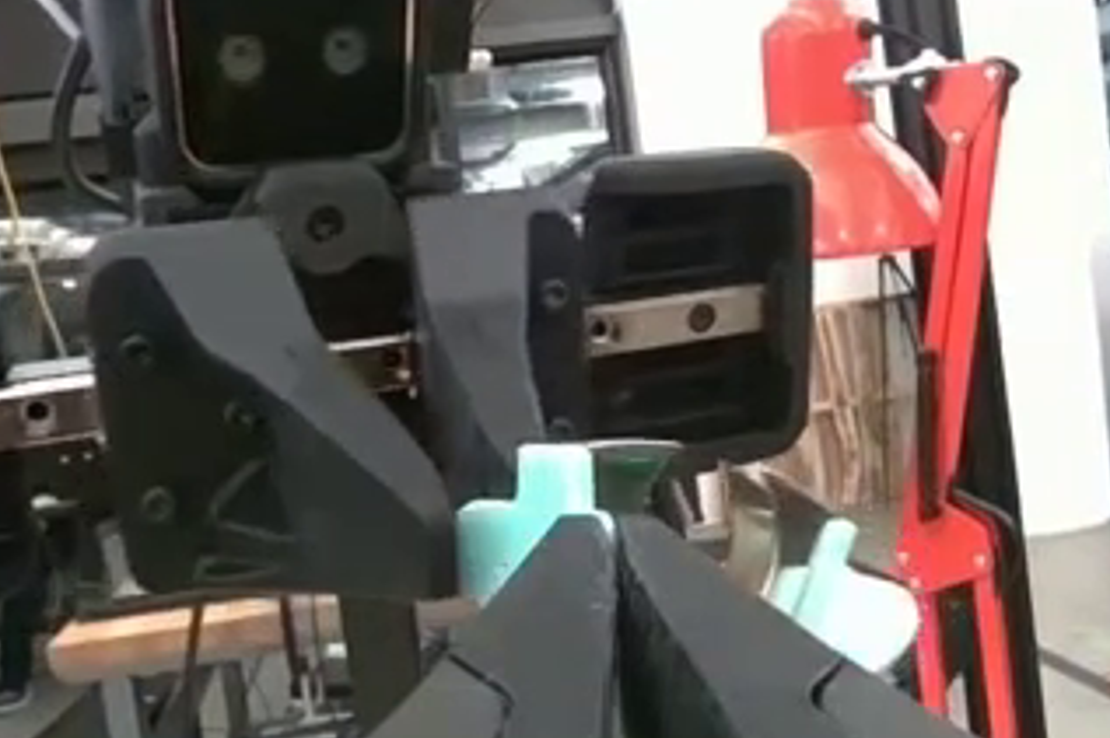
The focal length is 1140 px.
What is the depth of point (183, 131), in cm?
20.5
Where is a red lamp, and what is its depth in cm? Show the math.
Pixel: (873, 187)
Endpoints: (786, 13), (888, 255)
Size in the image = sqrt((888 - 786)^2 + (255 - 13)^2) = 263 px
Physical size ≈ 13.7 cm
Distance = focal length * physical size / size in the image = 1140 * 13.7 / 263 = 59.4 cm
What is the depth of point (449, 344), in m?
0.17
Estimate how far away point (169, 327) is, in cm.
17.0
